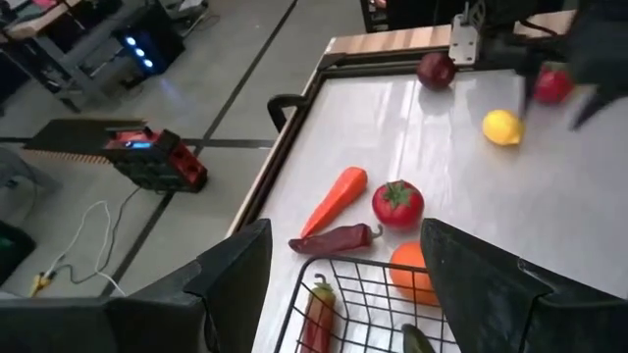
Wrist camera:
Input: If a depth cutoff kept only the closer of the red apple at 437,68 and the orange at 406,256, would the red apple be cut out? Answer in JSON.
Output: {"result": "yes"}
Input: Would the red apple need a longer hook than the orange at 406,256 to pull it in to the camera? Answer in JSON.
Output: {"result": "yes"}
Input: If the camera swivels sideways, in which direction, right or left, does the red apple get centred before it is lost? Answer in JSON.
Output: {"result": "right"}
